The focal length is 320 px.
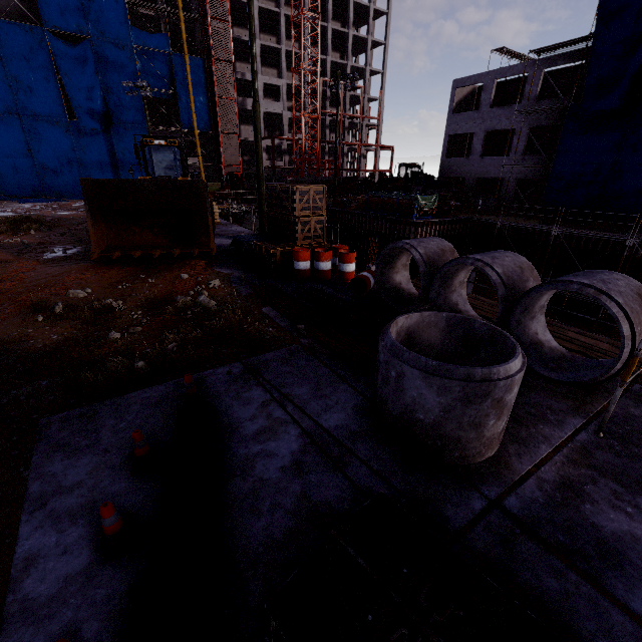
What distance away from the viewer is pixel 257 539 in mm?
2961

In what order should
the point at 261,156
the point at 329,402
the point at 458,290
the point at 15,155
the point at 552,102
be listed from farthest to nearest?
the point at 15,155
the point at 552,102
the point at 261,156
the point at 458,290
the point at 329,402

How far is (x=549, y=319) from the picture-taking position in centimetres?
806

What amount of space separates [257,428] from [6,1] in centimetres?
5680

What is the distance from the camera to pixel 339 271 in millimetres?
10109

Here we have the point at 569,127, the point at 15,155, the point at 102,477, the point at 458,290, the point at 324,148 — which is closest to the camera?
the point at 102,477

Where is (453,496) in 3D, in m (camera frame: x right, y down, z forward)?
(1.41, 1.85, 3.40)

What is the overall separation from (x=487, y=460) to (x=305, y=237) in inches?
344

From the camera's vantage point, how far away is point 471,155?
105 feet

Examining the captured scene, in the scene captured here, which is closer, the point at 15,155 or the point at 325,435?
the point at 325,435

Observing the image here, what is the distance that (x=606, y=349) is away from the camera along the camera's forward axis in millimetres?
6648

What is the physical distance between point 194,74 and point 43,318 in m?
46.7

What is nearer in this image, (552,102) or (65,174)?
(552,102)

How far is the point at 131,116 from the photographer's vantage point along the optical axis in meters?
38.6

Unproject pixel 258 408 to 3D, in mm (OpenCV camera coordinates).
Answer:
(-898, 1257, 4598)

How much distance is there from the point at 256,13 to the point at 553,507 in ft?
196

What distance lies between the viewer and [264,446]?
3.96 metres

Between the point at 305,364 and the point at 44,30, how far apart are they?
49.0 m

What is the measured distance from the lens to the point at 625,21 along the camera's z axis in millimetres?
20078

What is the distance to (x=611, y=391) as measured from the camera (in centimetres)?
511

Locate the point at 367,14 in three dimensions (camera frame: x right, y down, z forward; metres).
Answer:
(7.52, -49.43, 51.78)

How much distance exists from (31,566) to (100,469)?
976mm

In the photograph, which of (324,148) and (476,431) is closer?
(476,431)
